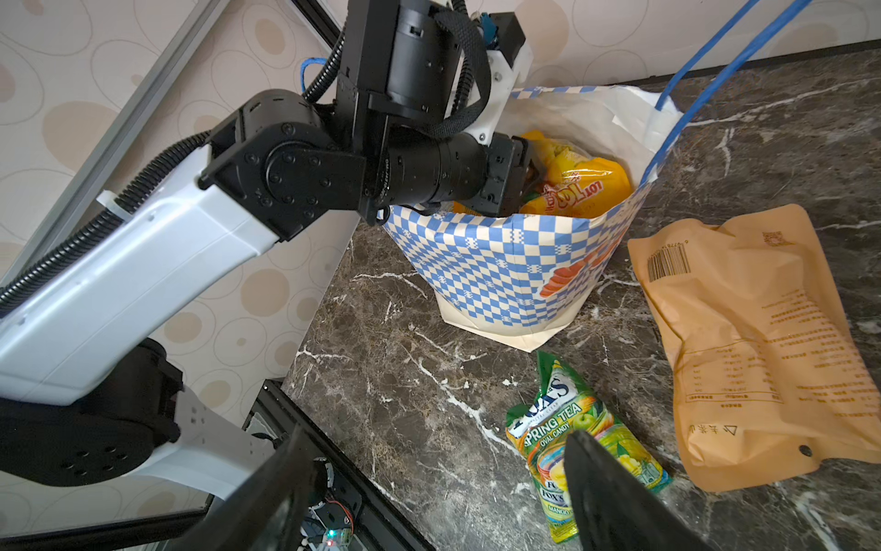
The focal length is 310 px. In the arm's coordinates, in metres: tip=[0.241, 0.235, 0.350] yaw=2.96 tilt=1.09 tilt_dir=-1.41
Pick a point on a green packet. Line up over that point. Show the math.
Green packet: at (567, 408)
Spot straight below the gripper: (603, 457)
Gap right in the image: about -0.016 m
Gap up in the image: about 0.041 m
Image right, in the arm's axes = (cos(yaw), sin(yaw)) = (cos(2.96), sin(2.96)) = (-0.984, 0.181)
Image up, in the arm's axes = (-sin(yaw), cos(yaw)) = (-0.181, -0.984)
Move = gap right * image right + gap up * image up = -0.016 * (-0.984, 0.181) + 0.041 * (-0.181, -0.984) = (0.008, -0.043) m
Goal = tip + move = (0.241, 0.235) + (0.008, -0.043) = (0.249, 0.192) m
Length of the move = sqrt(0.008^2 + (-0.043)^2) = 0.044 m
Lined up before moving (within 0.02 m)? 0.044 >= 0.02, so no
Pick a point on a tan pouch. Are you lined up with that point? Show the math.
Tan pouch: at (775, 391)
Spot straight below the gripper: (603, 457)
Gap right in the image: about 0.148 m
Gap up in the image: about 0.041 m
Image right, in the arm's axes = (cos(yaw), sin(yaw)) = (cos(2.96), sin(2.96)) = (-0.984, 0.181)
Image up, in the arm's axes = (-sin(yaw), cos(yaw)) = (-0.181, -0.984)
Move = gap right * image right + gap up * image up = 0.148 * (-0.984, 0.181) + 0.041 * (-0.181, -0.984) = (-0.153, -0.014) m
Goal = tip + move = (0.241, 0.235) + (-0.153, -0.014) = (0.088, 0.221) m
Length of the move = sqrt((-0.153)^2 + (-0.014)^2) = 0.154 m
Lined up (within 0.02 m)? 0.154 >= 0.02, so no
